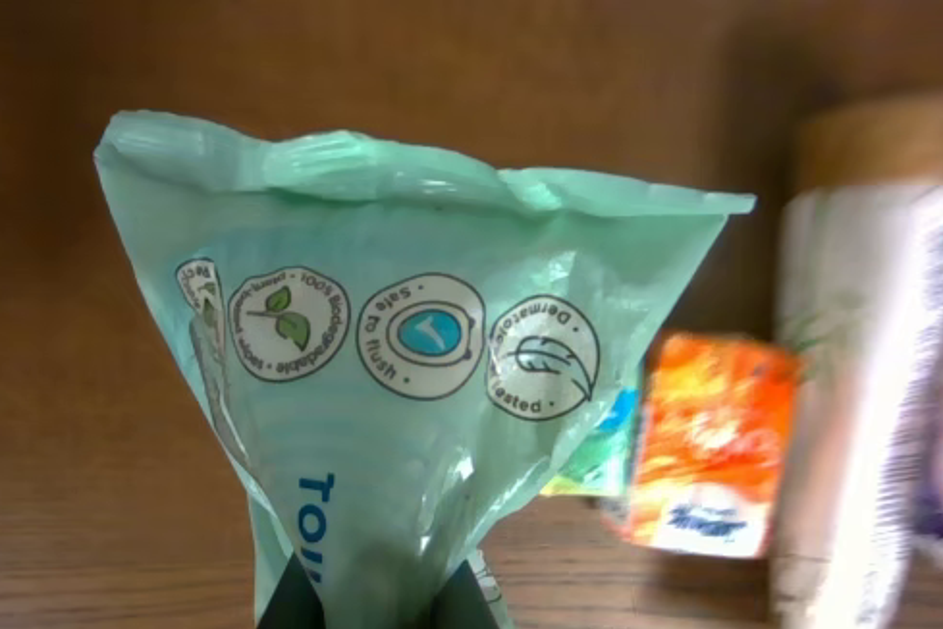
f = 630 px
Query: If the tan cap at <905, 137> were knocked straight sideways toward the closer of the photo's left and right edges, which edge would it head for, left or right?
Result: right
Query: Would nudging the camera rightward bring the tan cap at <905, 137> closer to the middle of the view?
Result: yes
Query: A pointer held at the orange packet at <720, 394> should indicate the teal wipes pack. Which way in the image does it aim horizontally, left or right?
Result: left
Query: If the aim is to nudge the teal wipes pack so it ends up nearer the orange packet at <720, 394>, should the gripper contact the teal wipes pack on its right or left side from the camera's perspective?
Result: left
